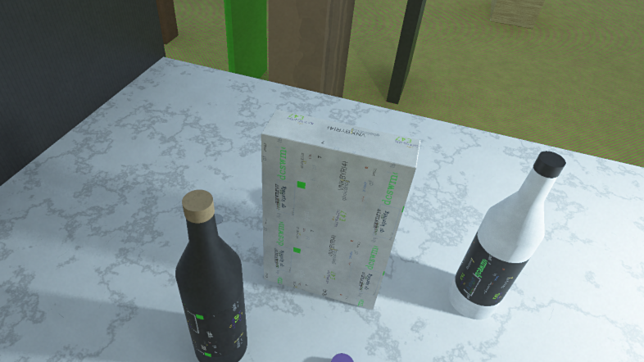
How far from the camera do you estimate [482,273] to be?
63.0cm

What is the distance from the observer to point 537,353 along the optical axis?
2.184 feet

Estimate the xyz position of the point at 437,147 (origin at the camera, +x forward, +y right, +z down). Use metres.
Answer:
(1.013, 0.264, -0.076)

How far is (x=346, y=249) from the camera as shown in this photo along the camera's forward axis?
2.007ft

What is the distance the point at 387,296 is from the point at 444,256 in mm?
141

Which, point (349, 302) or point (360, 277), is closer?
point (360, 277)

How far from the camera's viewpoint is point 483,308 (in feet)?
2.214

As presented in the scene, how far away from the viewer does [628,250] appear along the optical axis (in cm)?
83.2

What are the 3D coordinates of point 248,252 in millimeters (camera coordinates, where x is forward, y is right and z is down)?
(754, -128, 124)

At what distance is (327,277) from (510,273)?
0.258m

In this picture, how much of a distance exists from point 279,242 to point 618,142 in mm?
2230

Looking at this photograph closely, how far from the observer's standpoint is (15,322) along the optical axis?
2.060ft

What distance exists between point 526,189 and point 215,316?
1.330ft

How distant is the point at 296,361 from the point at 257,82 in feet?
2.497

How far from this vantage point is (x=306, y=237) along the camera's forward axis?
617 mm

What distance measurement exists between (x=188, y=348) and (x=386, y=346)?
288mm

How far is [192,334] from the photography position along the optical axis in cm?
55.9

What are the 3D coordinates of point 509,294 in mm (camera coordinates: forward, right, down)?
(738, 310, 189)

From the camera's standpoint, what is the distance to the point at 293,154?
52.0cm
